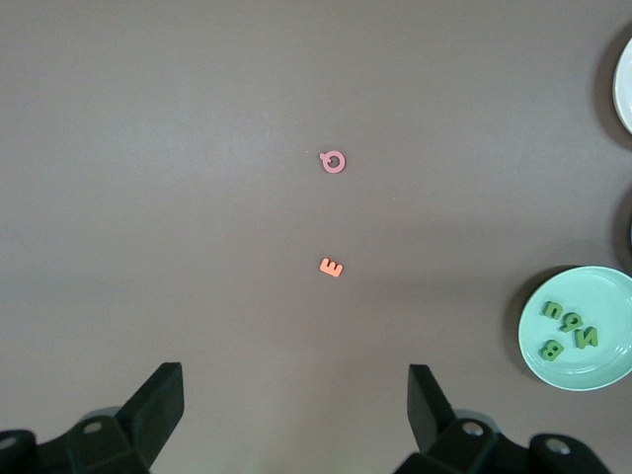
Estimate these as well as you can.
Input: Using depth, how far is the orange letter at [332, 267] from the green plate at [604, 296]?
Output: 42.1 cm
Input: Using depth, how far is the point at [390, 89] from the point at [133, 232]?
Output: 44.8 cm
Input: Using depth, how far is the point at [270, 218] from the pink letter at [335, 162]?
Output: 13.0 cm
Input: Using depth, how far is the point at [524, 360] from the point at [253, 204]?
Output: 49.8 cm
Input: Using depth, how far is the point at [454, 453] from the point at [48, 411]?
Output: 78.8 cm
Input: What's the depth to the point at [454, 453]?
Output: 9.4 cm
